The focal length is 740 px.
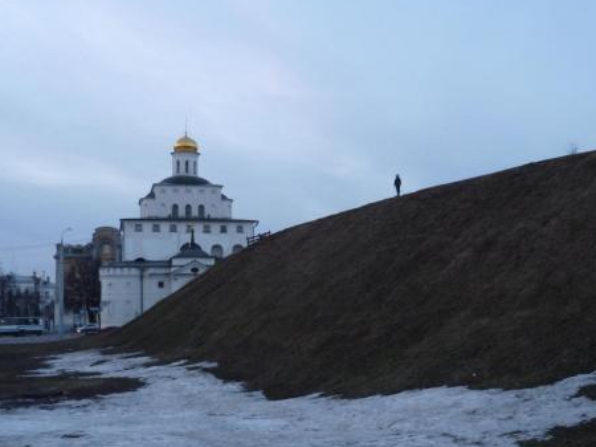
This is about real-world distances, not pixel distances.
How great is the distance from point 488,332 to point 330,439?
669cm

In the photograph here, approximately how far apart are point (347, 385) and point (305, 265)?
1691 centimetres

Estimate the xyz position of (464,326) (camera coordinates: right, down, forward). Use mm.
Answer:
(4261, 2653, 18888)

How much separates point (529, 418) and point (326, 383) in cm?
764

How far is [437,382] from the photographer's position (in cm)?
1585

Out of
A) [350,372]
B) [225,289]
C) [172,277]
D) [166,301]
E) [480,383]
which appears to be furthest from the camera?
[172,277]

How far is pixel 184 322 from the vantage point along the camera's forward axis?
3761cm

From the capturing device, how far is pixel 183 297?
1795 inches

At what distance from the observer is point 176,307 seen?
143ft

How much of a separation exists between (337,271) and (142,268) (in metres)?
47.8

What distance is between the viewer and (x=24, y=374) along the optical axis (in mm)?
29140

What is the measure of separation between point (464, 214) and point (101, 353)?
2112 centimetres

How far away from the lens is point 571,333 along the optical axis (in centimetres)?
1578

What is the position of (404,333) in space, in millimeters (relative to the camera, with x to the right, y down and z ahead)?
(2966, 3063, 20467)

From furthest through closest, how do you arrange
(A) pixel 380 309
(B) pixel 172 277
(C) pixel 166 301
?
(B) pixel 172 277, (C) pixel 166 301, (A) pixel 380 309

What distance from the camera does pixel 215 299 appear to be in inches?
1544

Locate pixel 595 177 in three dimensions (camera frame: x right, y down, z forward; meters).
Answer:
(10.40, -1.61, 25.97)

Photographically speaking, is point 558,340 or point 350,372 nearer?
point 558,340

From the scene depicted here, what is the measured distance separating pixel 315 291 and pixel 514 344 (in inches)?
527

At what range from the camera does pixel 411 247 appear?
28.3 metres

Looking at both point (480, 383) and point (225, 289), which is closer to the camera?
point (480, 383)

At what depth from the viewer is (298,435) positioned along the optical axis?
13.0 meters

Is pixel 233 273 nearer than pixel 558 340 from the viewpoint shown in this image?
No
